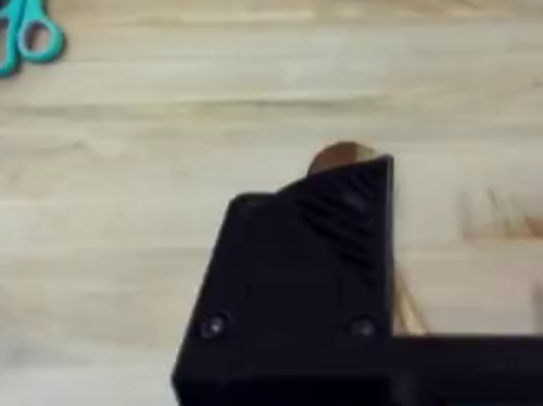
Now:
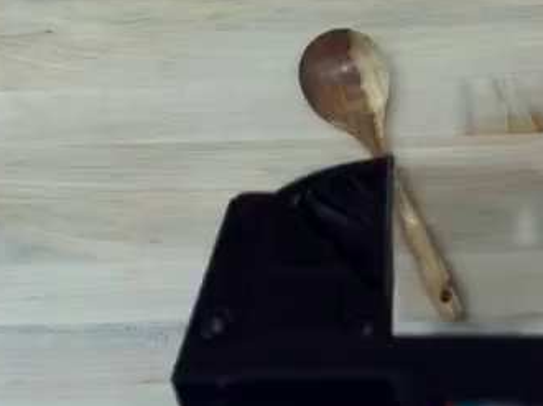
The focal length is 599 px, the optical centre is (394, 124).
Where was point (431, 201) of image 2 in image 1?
[429, 304]
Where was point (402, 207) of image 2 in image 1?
[402, 310]
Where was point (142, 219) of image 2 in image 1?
[141, 323]
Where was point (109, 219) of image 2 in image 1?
[108, 323]
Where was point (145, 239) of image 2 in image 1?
[142, 344]
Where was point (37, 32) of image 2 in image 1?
[67, 145]
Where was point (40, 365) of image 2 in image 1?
out of view
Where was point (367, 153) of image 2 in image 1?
hidden
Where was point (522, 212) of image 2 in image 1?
[522, 317]
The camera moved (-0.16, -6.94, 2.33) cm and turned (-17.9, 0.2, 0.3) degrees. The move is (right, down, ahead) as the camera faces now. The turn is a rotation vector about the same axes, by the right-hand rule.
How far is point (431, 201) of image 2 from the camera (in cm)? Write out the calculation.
Match in image 1: (429, 304)
Lens distortion: small
With the camera's turn undone = (429, 304) rotated by (17.9, -0.2, -0.3) degrees = (426, 112)
Shift in y = 112 - 201 = -89 px
Pixels from centre = 112 - 124 = -12 px
Depth = (focal length * move down - pixels from centre * move ahead) / shift = (599 * (-6.94) - (-12) * 2.33) / (-89) = (-4157.06 - (-27.96)) / (-89) = -4129.1 / (-89) = 46.4 cm
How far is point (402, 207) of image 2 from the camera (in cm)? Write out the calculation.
Match in image 1: (402, 310)
Lens distortion: small
With the camera's turn undone = (402, 310) rotated by (17.9, -0.2, -0.3) degrees = (400, 117)
Shift in y = 117 - 207 = -90 px
Pixels from centre = 117 - 124 = -7 px
Depth = (focal length * move down - pixels from centre * move ahead) / shift = (599 * (-6.94) - (-7) * 2.33) / (-90) = (-4157.06 - (-16.31)) / (-90) = -4140.75 / (-90) = 46.0 cm
